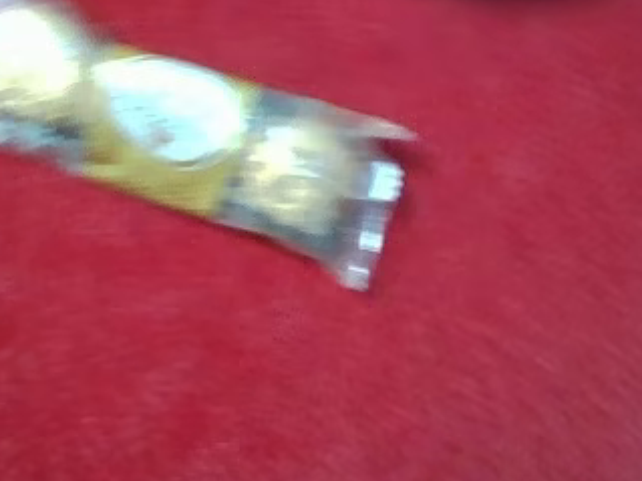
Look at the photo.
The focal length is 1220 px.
<question>Depth of the surface at (93, 55) from the viewer?</question>
<answer>The estimated depth of the surface at (93, 55) from the camera is 33.5 cm.</answer>
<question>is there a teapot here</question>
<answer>No</answer>
<question>What distance is the surface at (588, 135) from the camera at?</question>
<answer>The camera sees the surface at (588, 135) at a depth of 38.4 cm.</answer>
<question>Camera-to-wrapped snack near (168, 119) range?</question>
<answer>The range from the camera to the wrapped snack near (168, 119) is 33.4 cm.</answer>
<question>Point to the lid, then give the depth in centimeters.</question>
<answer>The camera can't see the lid from here.</answer>
